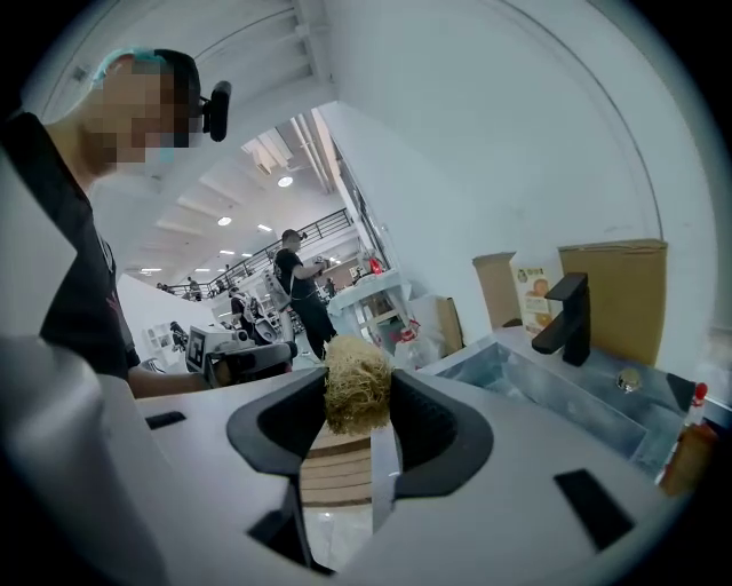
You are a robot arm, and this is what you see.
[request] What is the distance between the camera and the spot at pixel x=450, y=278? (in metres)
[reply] 0.908 m.
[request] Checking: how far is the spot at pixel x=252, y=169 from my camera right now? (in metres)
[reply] 3.955 m.
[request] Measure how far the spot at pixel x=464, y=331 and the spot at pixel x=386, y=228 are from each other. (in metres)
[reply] 1.410 m.
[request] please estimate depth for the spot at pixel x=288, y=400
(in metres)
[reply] 0.067 m.
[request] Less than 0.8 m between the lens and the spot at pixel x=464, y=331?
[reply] No.
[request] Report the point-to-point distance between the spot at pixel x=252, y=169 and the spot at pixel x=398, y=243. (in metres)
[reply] 5.147 m.
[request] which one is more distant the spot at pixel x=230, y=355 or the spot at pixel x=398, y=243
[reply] The spot at pixel x=398, y=243.
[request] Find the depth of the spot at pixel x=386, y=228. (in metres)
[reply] 1.931 m.
